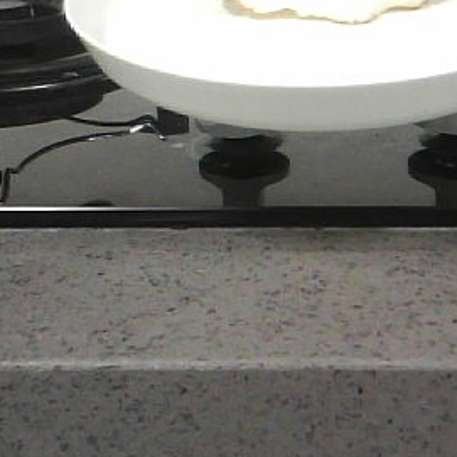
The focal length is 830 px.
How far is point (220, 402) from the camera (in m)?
0.24
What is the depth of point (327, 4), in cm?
30.8
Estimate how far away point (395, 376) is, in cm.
23.1
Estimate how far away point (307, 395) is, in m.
0.23
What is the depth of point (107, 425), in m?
0.24
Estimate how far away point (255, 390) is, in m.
0.23
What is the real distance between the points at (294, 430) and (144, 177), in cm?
64.9
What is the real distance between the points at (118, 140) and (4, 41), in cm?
37.0
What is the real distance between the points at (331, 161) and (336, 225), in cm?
54.0
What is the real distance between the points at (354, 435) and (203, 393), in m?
0.04
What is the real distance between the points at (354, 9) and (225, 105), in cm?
9.4
